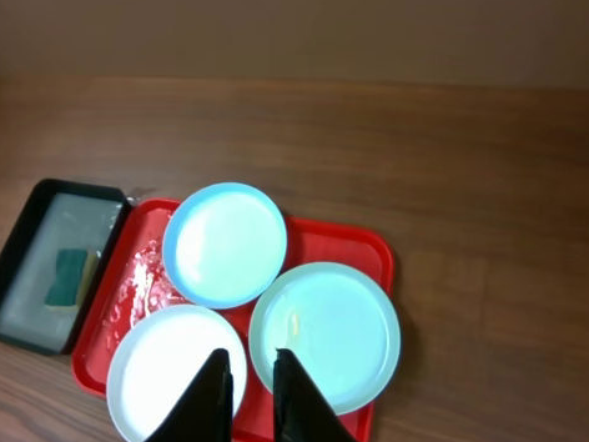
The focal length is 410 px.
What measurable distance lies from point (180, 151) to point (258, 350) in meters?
0.371

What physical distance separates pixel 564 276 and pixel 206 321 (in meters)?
0.456

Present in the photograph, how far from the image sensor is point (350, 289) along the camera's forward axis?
540 millimetres

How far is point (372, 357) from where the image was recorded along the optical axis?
50.3 centimetres

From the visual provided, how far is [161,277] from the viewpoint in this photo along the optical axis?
591mm

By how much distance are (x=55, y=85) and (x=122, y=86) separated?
172mm

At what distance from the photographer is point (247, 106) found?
0.719m

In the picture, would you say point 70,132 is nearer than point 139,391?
No

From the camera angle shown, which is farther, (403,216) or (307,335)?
(403,216)

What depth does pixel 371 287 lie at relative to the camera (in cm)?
52.5

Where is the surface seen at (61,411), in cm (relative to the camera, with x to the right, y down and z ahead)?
(-32.1, 26.3, 52.6)

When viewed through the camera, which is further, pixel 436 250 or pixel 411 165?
pixel 411 165

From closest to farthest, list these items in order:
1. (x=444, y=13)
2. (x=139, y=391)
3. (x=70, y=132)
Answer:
(x=139, y=391) < (x=444, y=13) < (x=70, y=132)

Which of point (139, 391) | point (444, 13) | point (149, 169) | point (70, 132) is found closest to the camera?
point (139, 391)

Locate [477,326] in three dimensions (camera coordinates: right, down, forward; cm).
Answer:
(22.1, 12.9, 51.9)

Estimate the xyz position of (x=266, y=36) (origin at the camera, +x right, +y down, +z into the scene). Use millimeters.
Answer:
(-46, -298, 649)

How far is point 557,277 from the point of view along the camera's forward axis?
0.534 metres

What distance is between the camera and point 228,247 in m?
0.593

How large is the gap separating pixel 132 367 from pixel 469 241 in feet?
1.587

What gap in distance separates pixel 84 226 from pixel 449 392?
23.14 inches

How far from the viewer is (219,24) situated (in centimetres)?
64.1

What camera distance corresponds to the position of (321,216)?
0.609 metres

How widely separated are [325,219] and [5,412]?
1.759 feet
